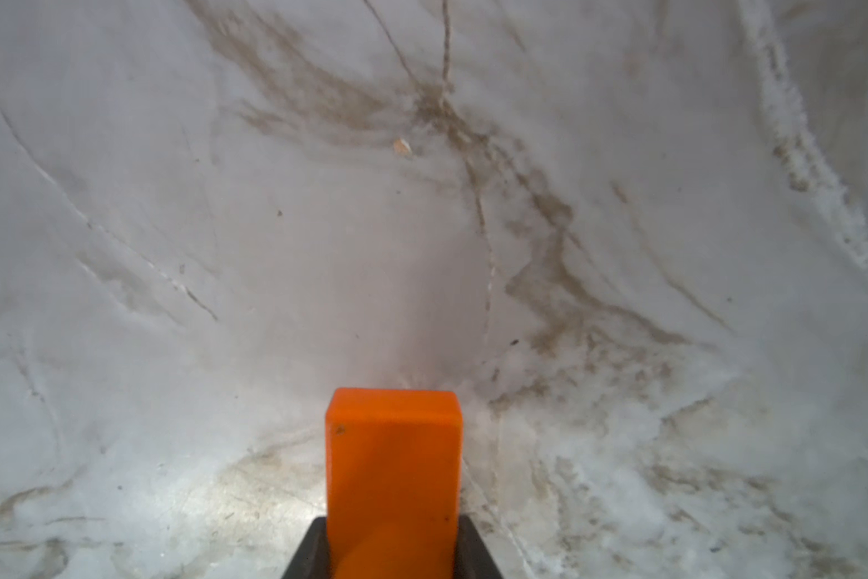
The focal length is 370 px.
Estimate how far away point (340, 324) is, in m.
0.120
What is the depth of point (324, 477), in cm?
12.8
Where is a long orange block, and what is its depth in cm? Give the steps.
Position in the image: (394, 432)
Opposite edges: (327, 523), (457, 523)
Size in the image = 457 − 327 = 130 px
Physical size ≈ 2.8 cm
Distance from the camera = focal length × physical size / size in the image = 370 × 2.8 / 130 = 8.0 cm
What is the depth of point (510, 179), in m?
0.114
